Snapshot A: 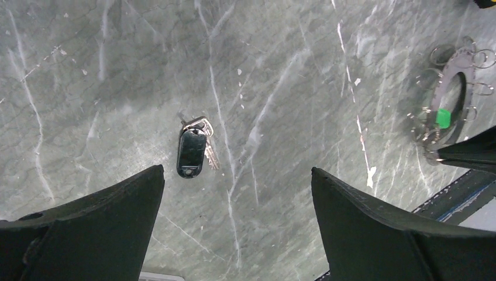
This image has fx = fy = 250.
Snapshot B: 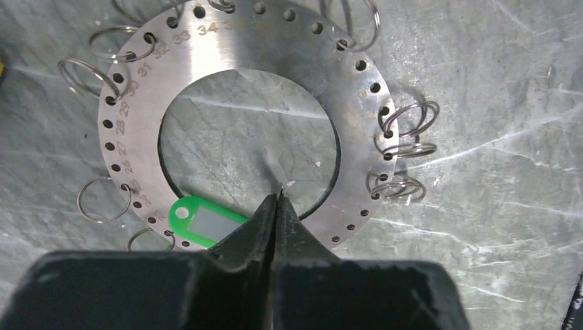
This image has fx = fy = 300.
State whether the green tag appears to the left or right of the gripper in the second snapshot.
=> left
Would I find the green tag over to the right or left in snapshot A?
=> right
